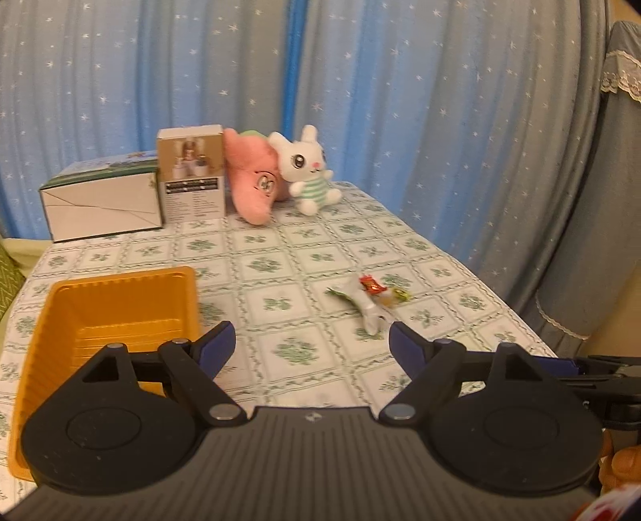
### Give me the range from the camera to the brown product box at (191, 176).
Approximately 54.9cm

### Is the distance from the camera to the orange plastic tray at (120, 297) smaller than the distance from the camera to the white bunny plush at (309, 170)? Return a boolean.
True

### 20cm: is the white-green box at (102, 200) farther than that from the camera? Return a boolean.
True

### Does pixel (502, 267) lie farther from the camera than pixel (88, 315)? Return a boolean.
True

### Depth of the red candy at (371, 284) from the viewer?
Approximately 44.7cm

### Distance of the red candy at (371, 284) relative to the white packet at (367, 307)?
Approximately 6.0cm

